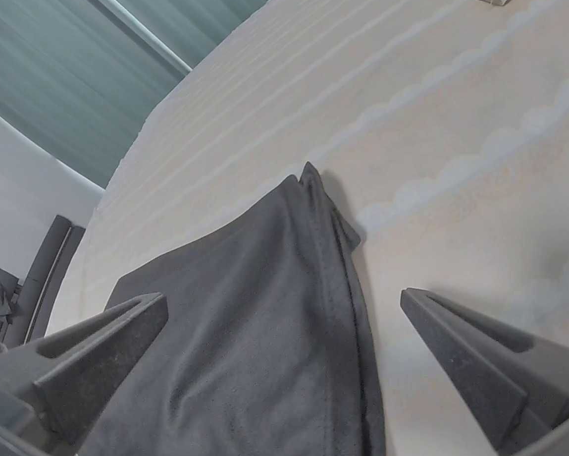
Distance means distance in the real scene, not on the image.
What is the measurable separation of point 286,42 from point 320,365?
18.72 inches

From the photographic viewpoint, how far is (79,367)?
0.052 m

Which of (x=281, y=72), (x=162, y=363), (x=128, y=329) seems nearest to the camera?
(x=128, y=329)

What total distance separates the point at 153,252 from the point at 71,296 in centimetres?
48.6

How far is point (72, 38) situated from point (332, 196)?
78.95 inches

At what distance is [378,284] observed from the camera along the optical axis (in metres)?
0.133

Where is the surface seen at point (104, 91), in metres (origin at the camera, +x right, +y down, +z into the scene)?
(-1.298, -0.906, 1.398)

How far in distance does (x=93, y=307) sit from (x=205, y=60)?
3.475 feet

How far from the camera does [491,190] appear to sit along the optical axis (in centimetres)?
10.9

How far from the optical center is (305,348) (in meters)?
0.135

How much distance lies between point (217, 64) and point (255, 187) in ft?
2.277

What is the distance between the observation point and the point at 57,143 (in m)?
1.658

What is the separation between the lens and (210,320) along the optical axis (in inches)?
7.10

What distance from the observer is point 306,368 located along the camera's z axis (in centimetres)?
13.0

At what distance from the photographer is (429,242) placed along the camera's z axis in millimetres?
123

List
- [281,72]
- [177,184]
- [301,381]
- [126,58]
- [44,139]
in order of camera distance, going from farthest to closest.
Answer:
1. [44,139]
2. [126,58]
3. [177,184]
4. [281,72]
5. [301,381]

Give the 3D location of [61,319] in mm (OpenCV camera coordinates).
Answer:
(-570, 272, 537)

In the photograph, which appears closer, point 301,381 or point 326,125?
point 301,381

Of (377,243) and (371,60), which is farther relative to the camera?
(371,60)

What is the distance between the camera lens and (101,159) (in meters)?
1.882

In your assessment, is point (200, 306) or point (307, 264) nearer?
point (307, 264)

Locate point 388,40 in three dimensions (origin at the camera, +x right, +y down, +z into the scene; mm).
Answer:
(110, -184, 205)

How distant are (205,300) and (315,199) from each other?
117 millimetres
